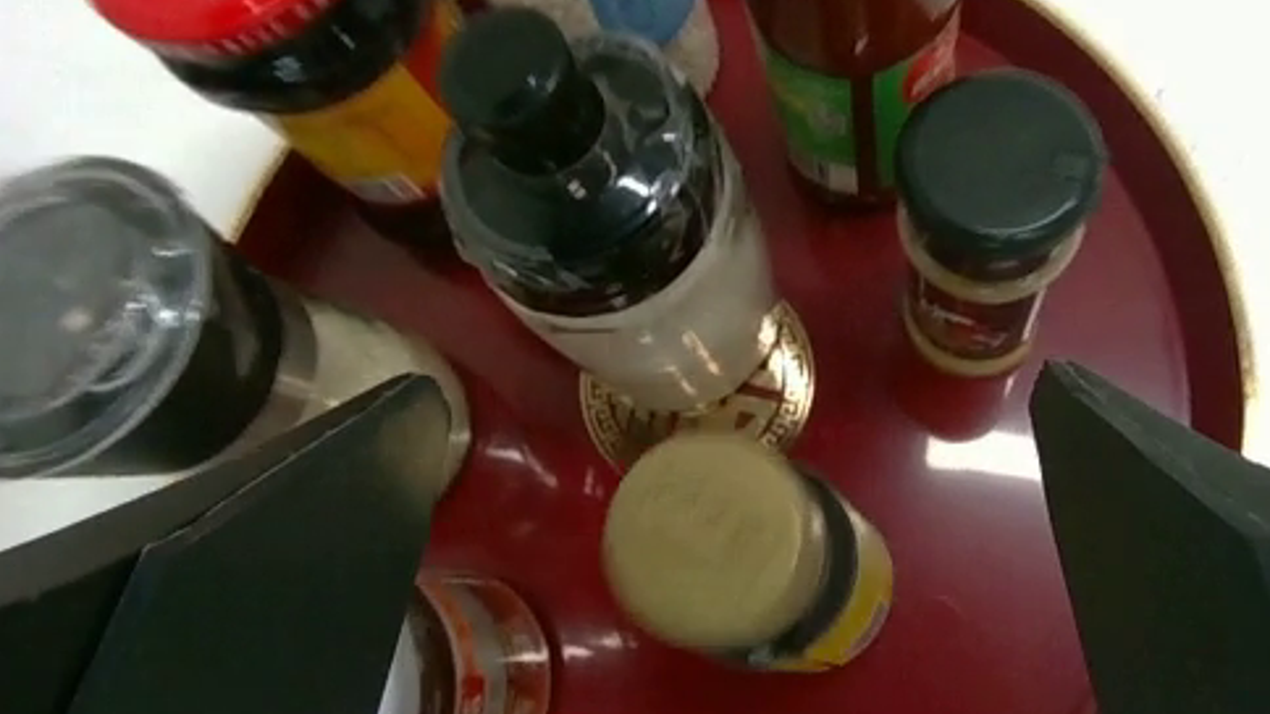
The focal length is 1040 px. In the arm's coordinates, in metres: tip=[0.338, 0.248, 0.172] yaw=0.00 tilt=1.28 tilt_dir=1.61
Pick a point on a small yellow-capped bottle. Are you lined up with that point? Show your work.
Small yellow-capped bottle: pixel (741, 552)
Going straight down, the gripper lands at: (829, 538)
Gap right in the picture ≈ -0.002 m
Gap up in the picture ≈ -0.020 m
Picture right, in the arm's axes = (cos(yaw), sin(yaw)) = (cos(0.00), sin(0.00)) = (1.000, 0.000)
Picture up, in the arm's axes = (-sin(yaw), cos(yaw)) = (0.000, 1.000)
Move = gap right × picture right + gap up × picture up = -0.002 × (1.000, 0.000) + (-0.020) × (0.000, 1.000) = (-0.002, -0.020) m
Target = tip + move = (0.338, 0.248) + (-0.002, -0.020) = (0.336, 0.228) m
Distance to move = √((-0.002)² + (-0.020)²) = 0.02010 m
Lined up (within 0.02 m)? 0.02010 ≥ 0.02, so no
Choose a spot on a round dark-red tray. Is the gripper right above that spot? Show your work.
Round dark-red tray: pixel (990, 649)
Going straight down, the gripper lands at: (829, 538)
Gap right in the picture ≈ 0.041 m
Gap up in the picture ≈ -0.029 m
Picture right, in the arm's axes = (cos(yaw), sin(yaw)) = (cos(0.00), sin(0.00)) = (1.000, 0.000)
Picture up, in the arm's axes = (-sin(yaw), cos(yaw)) = (0.000, 1.000)
Move = gap right × picture right + gap up × picture up = 0.041 × (1.000, 0.000) + (-0.029) × (0.000, 1.000) = (0.041, -0.029) m
Target = tip + move = (0.338, 0.248) + (0.041, -0.029) = (0.379, 0.219) m
Distance to move = √(0.041² + (-0.029)²) = 0.050 m
Lined up (within 0.02 m)? 0.050 ≥ 0.02, so no
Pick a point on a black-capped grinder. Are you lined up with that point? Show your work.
Black-capped grinder: pixel (570, 148)
Going straight down, the gripper lands at: (829, 538)
Gap right in the picture ≈ -0.034 m
Gap up in the picture ≈ 0.054 m
Picture right, in the arm's axes = (cos(yaw), sin(yaw)) = (cos(0.00), sin(0.00)) = (1.000, 0.000)
Picture up, in the arm's axes = (-sin(yaw), cos(yaw)) = (0.000, 1.000)
Move = gap right × picture right + gap up × picture up = -0.034 × (1.000, 0.000) + 0.054 × (0.000, 1.000) = (-0.034, 0.054) m
Target = tip + move = (0.338, 0.248) + (-0.034, 0.054) = (0.304, 0.302) m
Distance to move = √((-0.034)² + 0.054²) = 0.064 m
Lined up (within 0.02 m)? 0.064 ≥ 0.02, so no
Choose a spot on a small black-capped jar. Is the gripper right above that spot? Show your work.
Small black-capped jar: pixel (998, 185)
Going straight down, the gripper lands at: (829, 538)
Gap right in the picture ≈ 0.044 m
Gap up in the picture ≈ 0.049 m
Picture right, in the arm's axes = (cos(yaw), sin(yaw)) = (cos(0.00), sin(0.00)) = (1.000, 0.000)
Picture up, in the arm's axes = (-sin(yaw), cos(yaw)) = (0.000, 1.000)
Move = gap right × picture right + gap up × picture up = 0.044 × (1.000, 0.000) + 0.049 × (0.000, 1.000) = (0.044, 0.049) m
Target = tip + move = (0.338, 0.248) + (0.044, 0.049) = (0.382, 0.297) m
Distance to move = √(0.044² + 0.049²) = 0.066 m
Lined up (within 0.02 m)? 0.066 ≥ 0.02, so no
